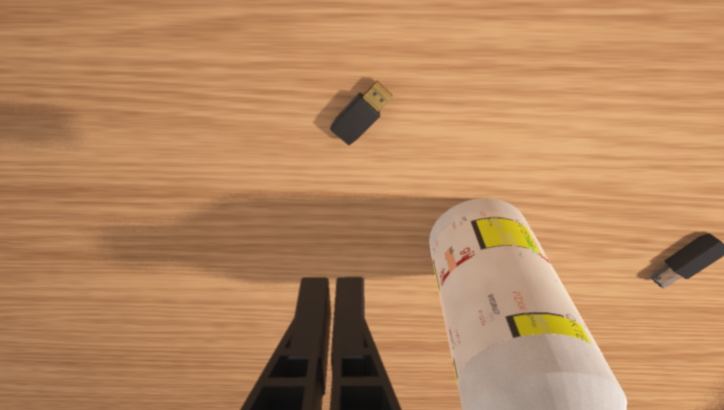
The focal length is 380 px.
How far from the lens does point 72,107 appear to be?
223mm

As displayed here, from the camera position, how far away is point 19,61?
209 mm

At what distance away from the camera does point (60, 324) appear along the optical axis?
338 mm

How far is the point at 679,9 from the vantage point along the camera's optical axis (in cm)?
18.9

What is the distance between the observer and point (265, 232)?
0.275 m

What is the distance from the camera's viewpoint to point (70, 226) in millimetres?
275

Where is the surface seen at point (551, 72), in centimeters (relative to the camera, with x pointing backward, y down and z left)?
(-20.8, -7.2, -10.4)

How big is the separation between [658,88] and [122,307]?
1.364ft

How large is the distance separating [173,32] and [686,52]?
271mm

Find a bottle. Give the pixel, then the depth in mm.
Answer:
(517, 332), 169 mm

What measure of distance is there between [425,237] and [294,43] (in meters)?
0.156

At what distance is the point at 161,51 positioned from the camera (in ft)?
0.671

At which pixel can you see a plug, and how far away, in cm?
[360,113], 21.2 cm

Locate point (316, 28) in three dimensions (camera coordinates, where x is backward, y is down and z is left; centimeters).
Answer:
(-19.7, -9.2, 2.4)

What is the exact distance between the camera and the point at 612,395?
0.152 m

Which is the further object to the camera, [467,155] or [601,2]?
[467,155]

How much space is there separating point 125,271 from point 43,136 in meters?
0.117
